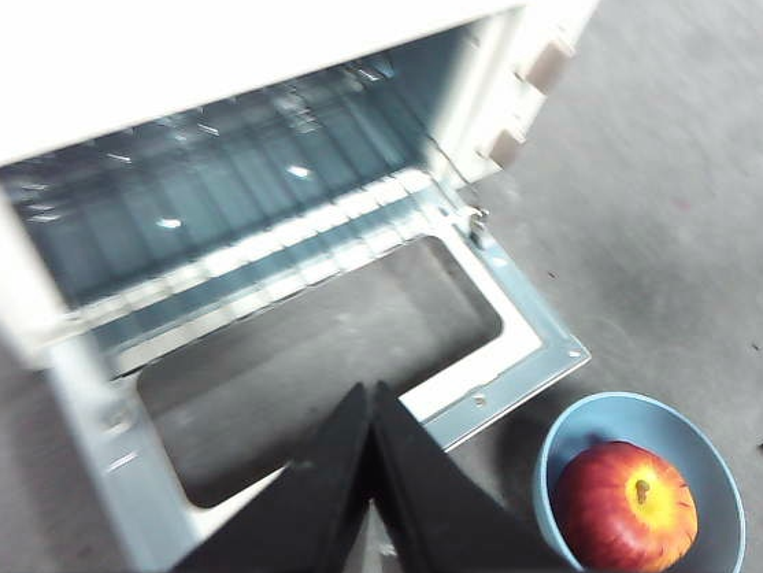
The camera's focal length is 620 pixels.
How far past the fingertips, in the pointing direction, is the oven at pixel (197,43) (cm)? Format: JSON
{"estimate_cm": 17.1}

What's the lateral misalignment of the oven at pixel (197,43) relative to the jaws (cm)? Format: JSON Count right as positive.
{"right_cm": -7.4}

